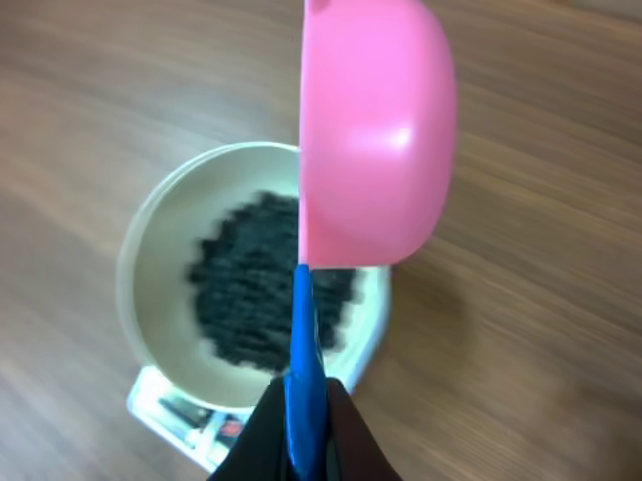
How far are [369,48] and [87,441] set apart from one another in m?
0.410

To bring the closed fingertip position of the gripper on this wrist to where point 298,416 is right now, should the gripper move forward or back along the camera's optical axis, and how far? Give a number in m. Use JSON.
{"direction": "back", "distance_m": 0.026}

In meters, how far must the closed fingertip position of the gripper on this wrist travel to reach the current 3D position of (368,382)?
0.252

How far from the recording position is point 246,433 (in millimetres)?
67

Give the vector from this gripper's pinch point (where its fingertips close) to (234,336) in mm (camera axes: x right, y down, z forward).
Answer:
(-58, 33, 210)

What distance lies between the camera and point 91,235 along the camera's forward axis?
1.371 ft

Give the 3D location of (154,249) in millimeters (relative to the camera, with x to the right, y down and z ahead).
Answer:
(-117, 6, 300)

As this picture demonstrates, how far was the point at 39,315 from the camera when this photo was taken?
1.340 feet

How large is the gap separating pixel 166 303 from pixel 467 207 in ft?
0.793

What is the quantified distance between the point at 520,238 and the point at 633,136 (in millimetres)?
117

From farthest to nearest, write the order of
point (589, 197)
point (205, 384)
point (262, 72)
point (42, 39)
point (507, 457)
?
point (42, 39) > point (262, 72) > point (589, 197) > point (507, 457) > point (205, 384)

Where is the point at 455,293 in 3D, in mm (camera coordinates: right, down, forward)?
(103, 41, 335)

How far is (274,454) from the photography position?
0.202ft

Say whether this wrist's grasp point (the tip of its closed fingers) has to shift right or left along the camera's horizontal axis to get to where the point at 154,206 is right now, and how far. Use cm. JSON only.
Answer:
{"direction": "left", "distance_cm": 11.0}

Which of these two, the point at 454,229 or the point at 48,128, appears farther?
the point at 48,128

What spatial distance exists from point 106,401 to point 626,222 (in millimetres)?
444

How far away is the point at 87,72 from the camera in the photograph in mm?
471

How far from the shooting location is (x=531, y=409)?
1.005 feet

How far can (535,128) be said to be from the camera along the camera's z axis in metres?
0.353

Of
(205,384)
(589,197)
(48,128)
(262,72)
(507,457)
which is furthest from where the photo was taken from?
(48,128)

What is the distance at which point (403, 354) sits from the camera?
33.2cm

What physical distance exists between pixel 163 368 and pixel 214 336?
0.171 ft

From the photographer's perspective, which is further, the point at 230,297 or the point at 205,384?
the point at 230,297

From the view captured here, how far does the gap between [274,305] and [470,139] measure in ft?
0.693

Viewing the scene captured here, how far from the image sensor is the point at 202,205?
320 mm

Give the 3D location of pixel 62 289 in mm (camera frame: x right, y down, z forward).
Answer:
(-250, 47, 410)

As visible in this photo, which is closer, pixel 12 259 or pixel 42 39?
pixel 12 259
